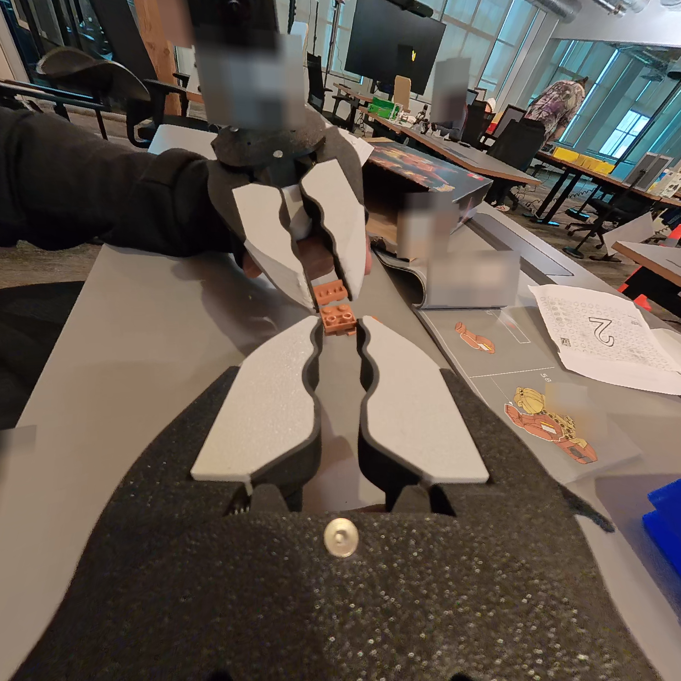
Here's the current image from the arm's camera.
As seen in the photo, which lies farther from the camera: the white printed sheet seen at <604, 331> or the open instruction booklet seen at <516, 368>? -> The white printed sheet is the farther one.
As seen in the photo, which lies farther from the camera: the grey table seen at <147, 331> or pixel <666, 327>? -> Pixel <666, 327> is the farther one.
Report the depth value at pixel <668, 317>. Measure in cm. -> Depth: 269.5 centimetres.
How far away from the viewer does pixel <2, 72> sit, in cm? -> Somewhere near 228.1 centimetres.
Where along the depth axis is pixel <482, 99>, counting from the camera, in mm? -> Maybe 4842 millimetres.
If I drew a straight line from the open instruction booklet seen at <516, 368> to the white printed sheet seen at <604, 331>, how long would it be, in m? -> ~0.179 metres
